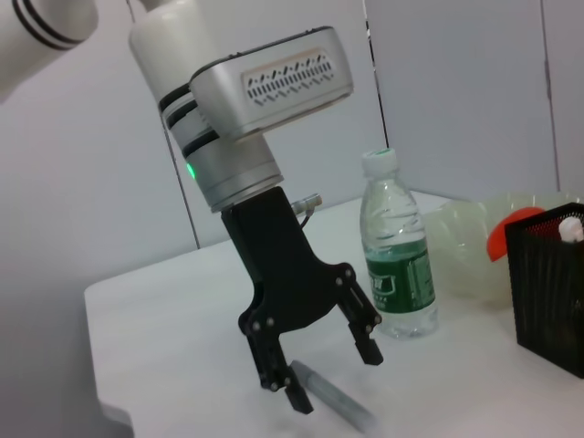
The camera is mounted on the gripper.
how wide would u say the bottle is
2.3 in
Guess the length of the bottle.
7.2 in
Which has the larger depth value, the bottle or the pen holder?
the bottle
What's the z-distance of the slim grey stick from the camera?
17.6 in
